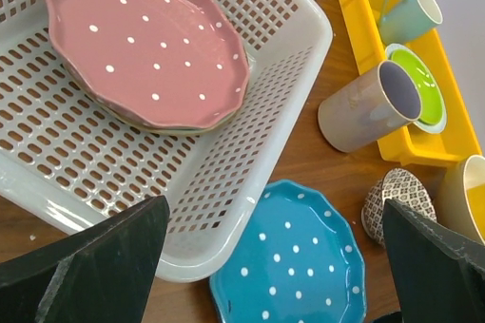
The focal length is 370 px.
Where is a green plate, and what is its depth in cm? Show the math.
Location: (431, 95)
Opposite edges: (404, 50), (437, 123)
Apparent span = √((437 - 404)² + (123 - 50)²) = 80 px
Physical span ≈ 14.9 cm
Distance = focal length × physical span / apparent span = 370 × 14.9 / 80 = 68.9 cm
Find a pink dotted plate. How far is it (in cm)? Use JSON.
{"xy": [147, 43], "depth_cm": 35.5}
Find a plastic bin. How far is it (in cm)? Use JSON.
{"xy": [65, 160], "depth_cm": 29.7}
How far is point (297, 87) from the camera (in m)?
0.362
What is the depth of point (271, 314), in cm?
35.6
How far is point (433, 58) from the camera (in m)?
0.773
